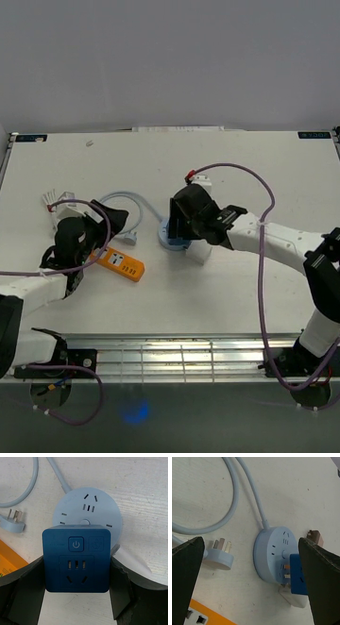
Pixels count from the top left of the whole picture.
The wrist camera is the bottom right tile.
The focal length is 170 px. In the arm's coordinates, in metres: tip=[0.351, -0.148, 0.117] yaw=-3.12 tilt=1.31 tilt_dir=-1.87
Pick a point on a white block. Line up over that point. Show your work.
White block: at (293, 600)
Spot straight below the gripper: (191, 549)
Error right in the picture ~ 0.202 m
Error up in the picture ~ -0.077 m
Picture right, in the arm's axes = (cos(yaw), sin(yaw)) = (cos(-3.12), sin(-3.12)) = (-1.000, -0.022)
Picture up, in the arm's axes = (-sin(yaw), cos(yaw)) = (0.022, -1.000)
Move = error right * picture right + error up * picture up = 0.202 * (-1.000, -0.022) + (-0.077) * (0.022, -1.000) = (-0.204, 0.073) m
Goal = tip + move = (0.351, -0.148) + (-0.204, 0.073) = (0.147, -0.075) m
Length of the move = sqrt((-0.204)**2 + 0.073**2) = 0.217 m
Lined up before the move (within 0.02 m)? 0.217 >= 0.02, so no
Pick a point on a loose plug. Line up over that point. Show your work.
Loose plug: at (219, 556)
Spot straight below the gripper: (191, 549)
Error right in the picture ~ 0.020 m
Error up in the picture ~ -0.009 m
Picture right, in the arm's axes = (cos(yaw), sin(yaw)) = (cos(-3.12), sin(-3.12)) = (-1.000, -0.022)
Picture up, in the arm's axes = (-sin(yaw), cos(yaw)) = (0.022, -1.000)
Move = error right * picture right + error up * picture up = 0.020 * (-1.000, -0.022) + (-0.009) * (0.022, -1.000) = (-0.020, 0.009) m
Goal = tip + move = (0.351, -0.148) + (-0.020, 0.009) = (0.331, -0.139) m
Length of the move = sqrt((-0.020)**2 + 0.009**2) = 0.022 m
Lined up before the move (within 0.02 m)? 0.022 >= 0.02, so no
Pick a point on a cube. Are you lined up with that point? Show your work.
Cube: at (299, 574)
Spot straight below the gripper: (191, 549)
Error right in the picture ~ 0.134 m
Error up in the picture ~ -0.030 m
Picture right, in the arm's axes = (cos(yaw), sin(yaw)) = (cos(-3.12), sin(-3.12)) = (-1.000, -0.022)
Picture up, in the arm's axes = (-sin(yaw), cos(yaw)) = (0.022, -1.000)
Move = error right * picture right + error up * picture up = 0.134 * (-1.000, -0.022) + (-0.030) * (0.022, -1.000) = (-0.135, 0.027) m
Goal = tip + move = (0.351, -0.148) + (-0.135, 0.027) = (0.216, -0.121) m
Length of the move = sqrt((-0.135)**2 + 0.027**2) = 0.138 m
Lined up (within 0.02 m)? 0.138 >= 0.02, so no
